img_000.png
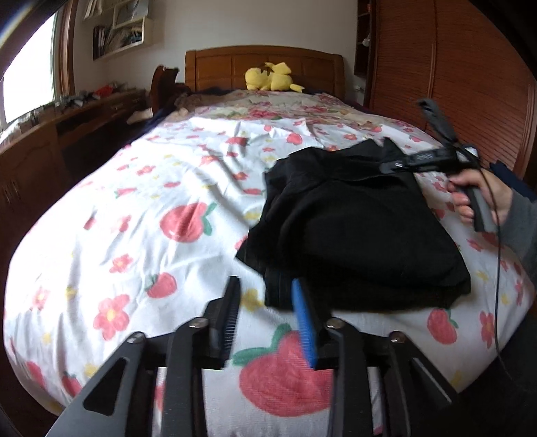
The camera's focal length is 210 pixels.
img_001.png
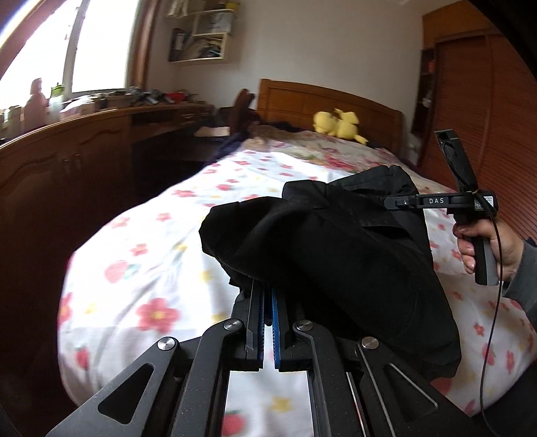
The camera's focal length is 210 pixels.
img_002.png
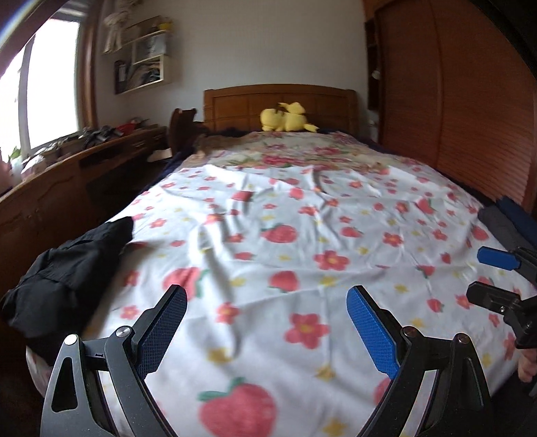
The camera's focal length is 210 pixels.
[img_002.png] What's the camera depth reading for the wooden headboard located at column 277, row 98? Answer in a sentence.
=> The camera sees the wooden headboard located at column 277, row 98 at a depth of 1.771 m.
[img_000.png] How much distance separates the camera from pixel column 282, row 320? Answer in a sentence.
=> The distance from the camera to pixel column 282, row 320 comes out to 0.166 m.
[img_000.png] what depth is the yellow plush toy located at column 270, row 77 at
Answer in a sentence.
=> The scene depth at the yellow plush toy located at column 270, row 77 is 1.430 m.
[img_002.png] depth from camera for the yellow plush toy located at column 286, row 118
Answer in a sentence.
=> Relative to the camera, the yellow plush toy located at column 286, row 118 sits at a depth of 1.666 m.
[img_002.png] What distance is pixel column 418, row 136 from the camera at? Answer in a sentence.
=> The distance from the camera to pixel column 418, row 136 is 1.031 m.
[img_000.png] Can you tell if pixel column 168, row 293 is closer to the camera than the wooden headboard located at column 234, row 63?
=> yep
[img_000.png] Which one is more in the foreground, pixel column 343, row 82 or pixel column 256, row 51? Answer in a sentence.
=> From the camera's viewpoint, the closer of pixel column 343, row 82 and pixel column 256, row 51 is pixel column 256, row 51.
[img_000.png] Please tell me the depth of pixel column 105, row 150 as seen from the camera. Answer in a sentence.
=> The distance from the camera to pixel column 105, row 150 comes out to 1.009 m.
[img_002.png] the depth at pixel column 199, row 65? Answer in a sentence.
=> Seen from the camera, pixel column 199, row 65 lies at a depth of 1.616 m.
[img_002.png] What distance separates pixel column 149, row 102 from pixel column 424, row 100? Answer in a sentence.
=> Taking depth into account, pixel column 149, row 102 and pixel column 424, row 100 are 2.357 m apart.
